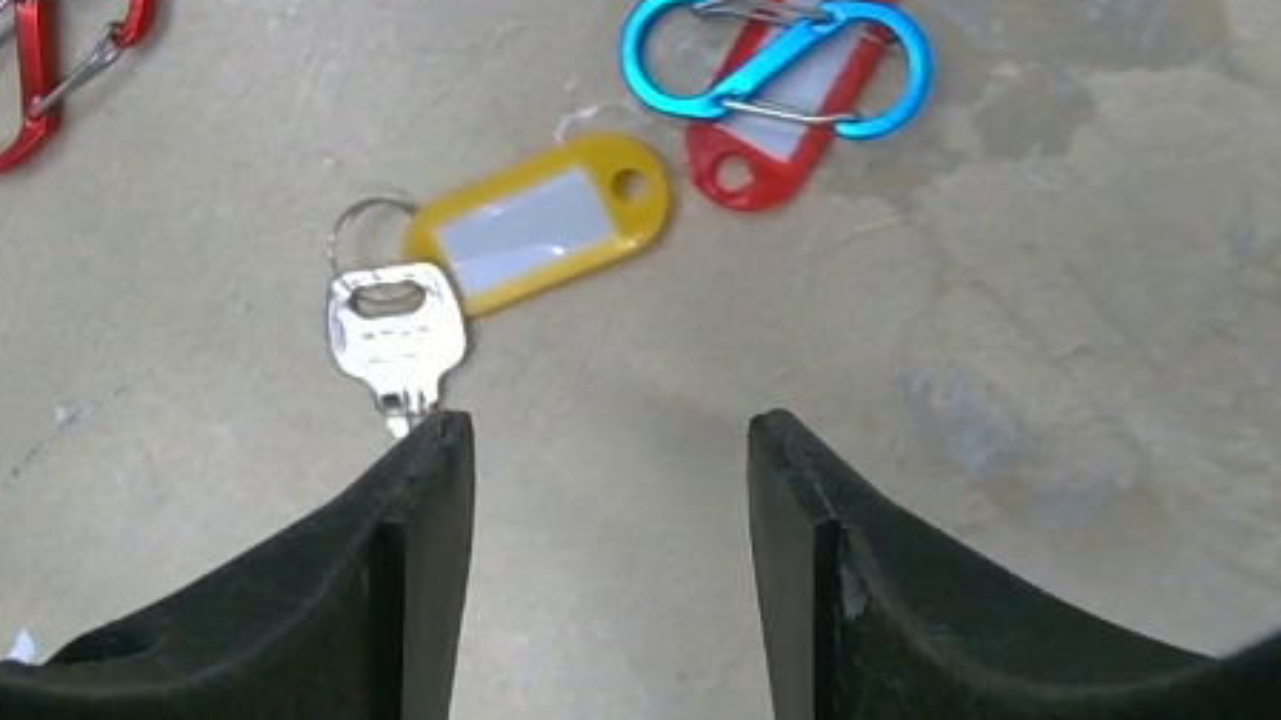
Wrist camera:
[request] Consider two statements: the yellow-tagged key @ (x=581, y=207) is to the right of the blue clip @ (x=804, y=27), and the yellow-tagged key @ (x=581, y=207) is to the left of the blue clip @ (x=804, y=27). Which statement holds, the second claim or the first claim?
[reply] the second claim
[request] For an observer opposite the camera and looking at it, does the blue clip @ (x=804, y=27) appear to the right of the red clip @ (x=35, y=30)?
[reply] no
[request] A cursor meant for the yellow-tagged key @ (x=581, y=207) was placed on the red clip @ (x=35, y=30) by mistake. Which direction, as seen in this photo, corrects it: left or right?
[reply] right
